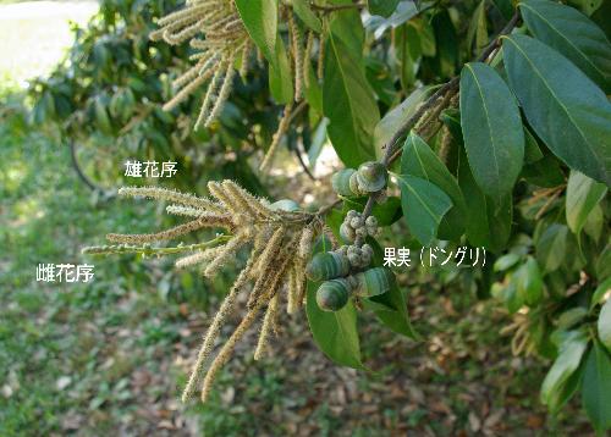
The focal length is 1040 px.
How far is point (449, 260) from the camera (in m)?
0.59
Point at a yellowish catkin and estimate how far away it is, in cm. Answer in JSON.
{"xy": [216, 328], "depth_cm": 48.3}
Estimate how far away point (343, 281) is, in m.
0.46
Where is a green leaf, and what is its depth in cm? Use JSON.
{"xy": [490, 130], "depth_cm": 49.1}
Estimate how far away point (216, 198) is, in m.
0.50
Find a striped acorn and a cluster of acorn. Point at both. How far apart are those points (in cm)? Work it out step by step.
Striped acorn: pixel (328, 266), depth ~ 45.8 cm
Cluster of acorn: pixel (348, 266), depth ~ 46.8 cm
Difference across the image ~ 1.0 cm
Depth difference = 46.8 - 45.8 = 1.0 cm
Straight-line distance = sqrt(difference across the image**2 + depth difference**2) = sqrt(1.0**2 + 1.0**2) = 1.4 cm
